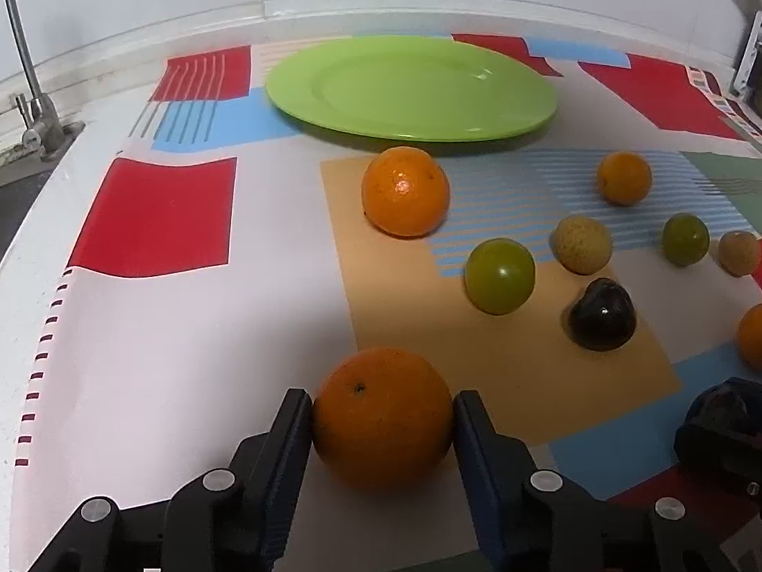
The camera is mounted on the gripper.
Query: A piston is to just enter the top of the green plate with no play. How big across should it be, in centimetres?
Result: 19.2 centimetres
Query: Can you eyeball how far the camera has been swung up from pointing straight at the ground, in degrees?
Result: 42°
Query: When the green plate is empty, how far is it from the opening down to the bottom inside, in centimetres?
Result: 1.5 centimetres
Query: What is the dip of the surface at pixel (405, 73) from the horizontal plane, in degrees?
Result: 4°
